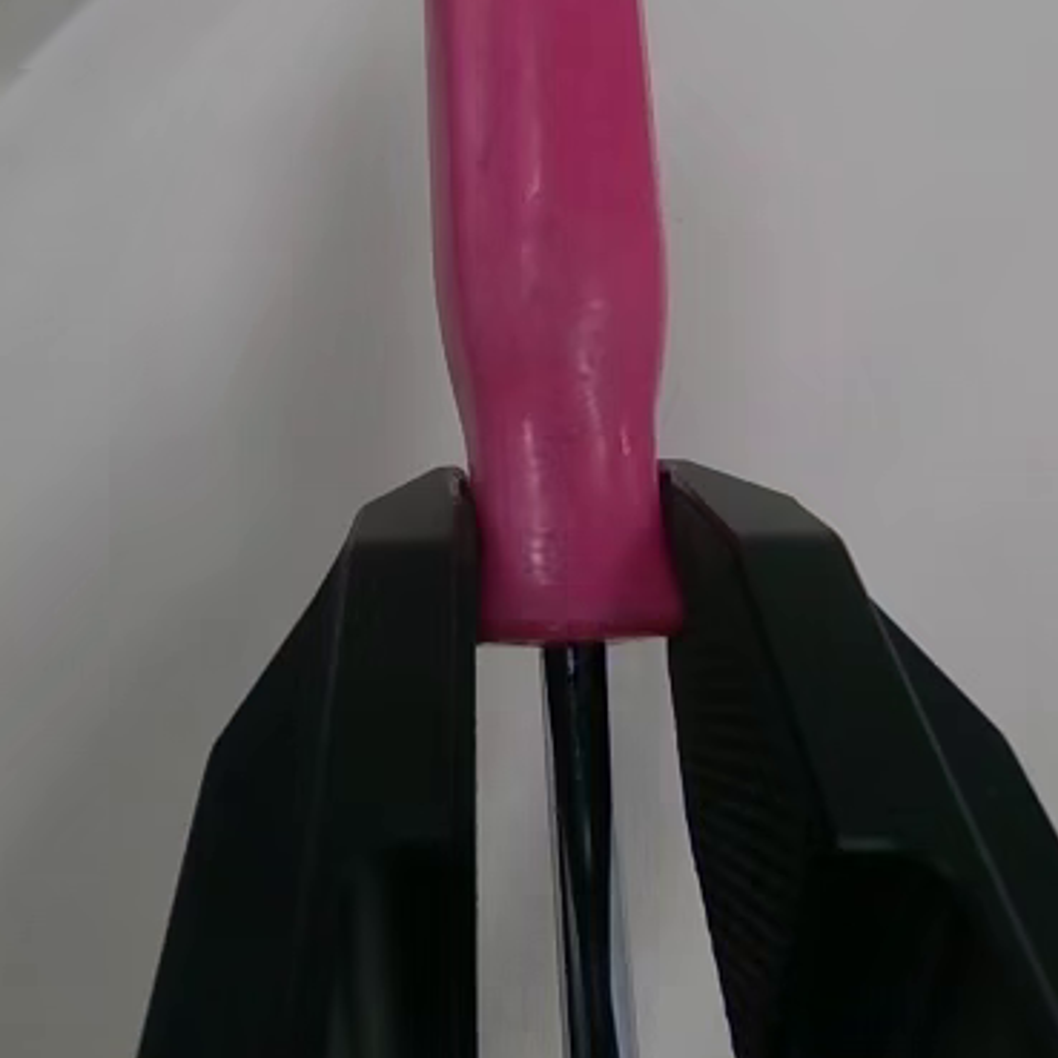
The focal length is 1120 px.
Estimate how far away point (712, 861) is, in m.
0.080
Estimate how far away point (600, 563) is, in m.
0.090
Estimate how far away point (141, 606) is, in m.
0.146
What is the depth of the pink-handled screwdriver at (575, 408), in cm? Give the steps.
Real size ≈ 1.6 cm
Endpoints: (462, 415), (654, 404)
Apparent size = √((654 - 462)² + (415 - 404)²) = 192 px
Depth = focal length × real size / apparent size = 1120 × 1.6 / 192 = 9.3 cm
